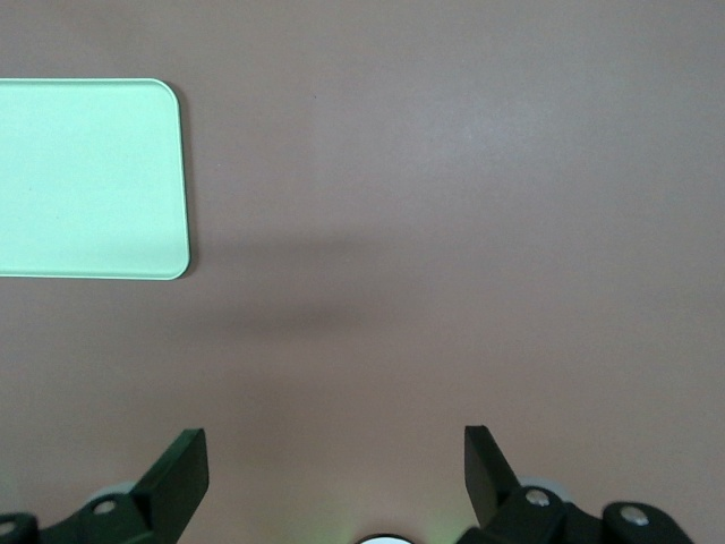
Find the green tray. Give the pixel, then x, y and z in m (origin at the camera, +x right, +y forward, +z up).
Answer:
(91, 176), at (-0.376, 0.597, 0.134)

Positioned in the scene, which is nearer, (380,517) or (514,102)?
(514,102)

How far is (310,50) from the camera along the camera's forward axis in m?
0.55

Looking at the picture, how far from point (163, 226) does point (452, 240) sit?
0.40 meters

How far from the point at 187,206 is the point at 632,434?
713 millimetres

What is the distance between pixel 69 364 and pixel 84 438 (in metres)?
0.13

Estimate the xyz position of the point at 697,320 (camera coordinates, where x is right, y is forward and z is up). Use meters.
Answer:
(0.450, 0.589, -0.063)

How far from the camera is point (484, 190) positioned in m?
0.57

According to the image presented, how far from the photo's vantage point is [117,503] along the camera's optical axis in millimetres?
104

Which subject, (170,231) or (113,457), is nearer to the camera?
(170,231)

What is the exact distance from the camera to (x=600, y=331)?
0.60 m

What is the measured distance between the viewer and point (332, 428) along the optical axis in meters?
0.66

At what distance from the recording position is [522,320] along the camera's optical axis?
60.5cm

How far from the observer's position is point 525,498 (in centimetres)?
10.4

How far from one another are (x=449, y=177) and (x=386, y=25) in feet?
0.66

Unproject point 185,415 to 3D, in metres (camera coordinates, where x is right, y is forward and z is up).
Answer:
(-0.278, 0.673, -0.219)

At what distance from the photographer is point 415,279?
60.3cm

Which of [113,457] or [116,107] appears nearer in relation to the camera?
[116,107]
